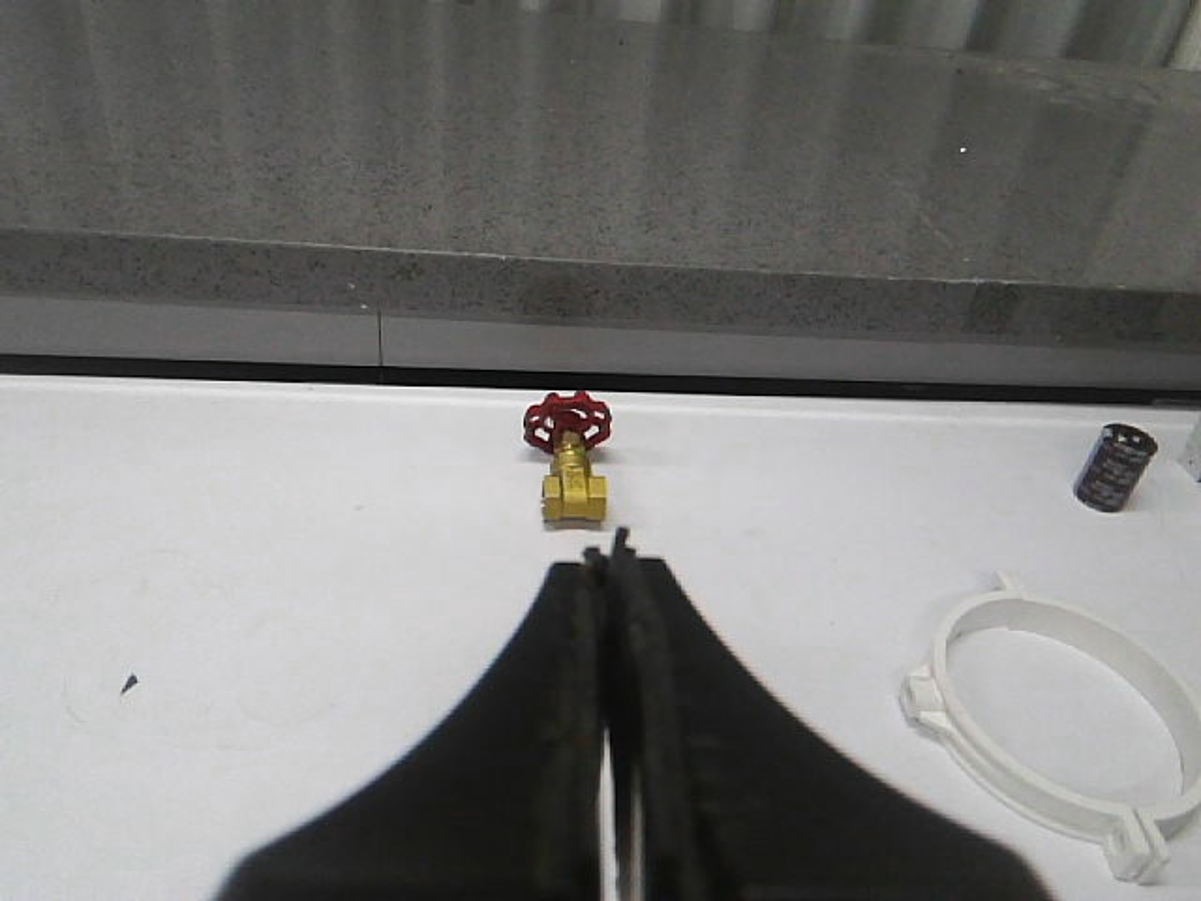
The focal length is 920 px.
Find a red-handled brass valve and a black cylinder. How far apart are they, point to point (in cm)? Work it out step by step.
Red-handled brass valve: pixel (565, 427), depth ≈ 53.1 cm
Black cylinder: pixel (1123, 449), depth ≈ 52.9 cm
Difference in the image plane ≈ 31.9 cm
Depth difference = 53.1 - 52.9 = 0.2 cm
Distance = √(difference in the image plane² + depth difference²) = √(31.9² + 0.2²) = 31.9 cm
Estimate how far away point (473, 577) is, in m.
0.464
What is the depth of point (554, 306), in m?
0.568
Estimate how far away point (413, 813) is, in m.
0.064
